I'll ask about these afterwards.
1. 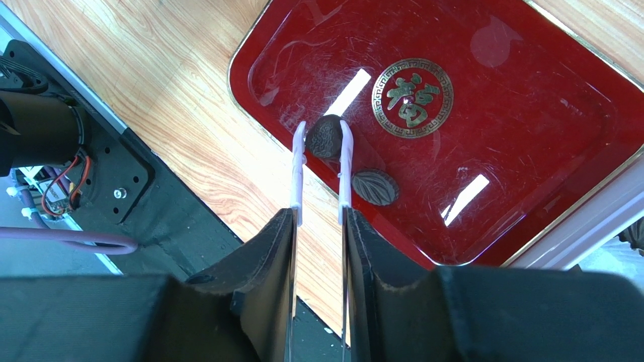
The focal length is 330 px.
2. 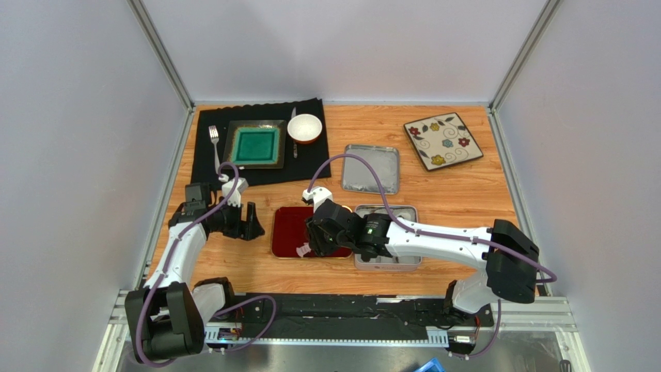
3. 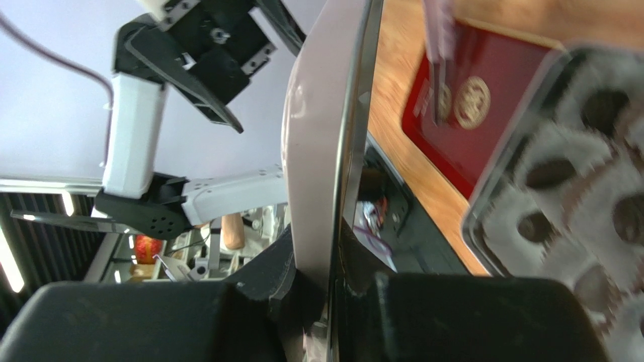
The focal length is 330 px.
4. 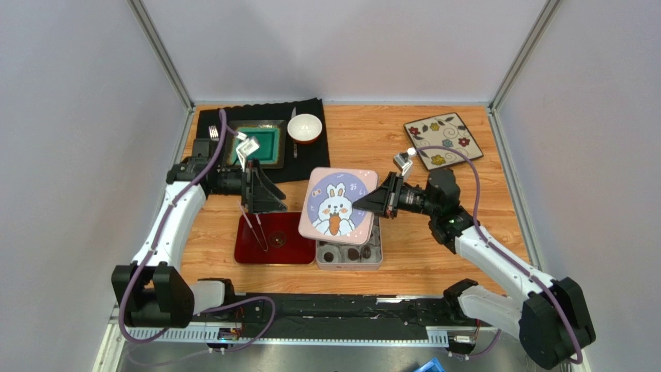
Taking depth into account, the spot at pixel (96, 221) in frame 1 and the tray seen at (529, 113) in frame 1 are 15.1 inches apart.
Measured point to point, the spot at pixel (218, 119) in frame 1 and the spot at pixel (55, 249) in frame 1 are 9.5 inches apart.
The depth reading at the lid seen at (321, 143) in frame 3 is 2.9 inches.
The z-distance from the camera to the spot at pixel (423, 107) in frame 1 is 8.9 inches.
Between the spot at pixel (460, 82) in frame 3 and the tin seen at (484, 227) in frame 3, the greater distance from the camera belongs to the spot at pixel (460, 82) in frame 3.
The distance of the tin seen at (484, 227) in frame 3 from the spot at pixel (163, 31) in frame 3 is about 13.5 inches.
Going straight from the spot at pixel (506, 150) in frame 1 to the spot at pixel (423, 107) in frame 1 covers 2.4 inches.
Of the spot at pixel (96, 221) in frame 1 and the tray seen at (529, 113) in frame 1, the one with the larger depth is the spot at pixel (96, 221) in frame 1.
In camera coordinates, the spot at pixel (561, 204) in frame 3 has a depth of 9.9 inches.
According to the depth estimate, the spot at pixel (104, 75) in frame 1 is 11.8 inches from the camera.
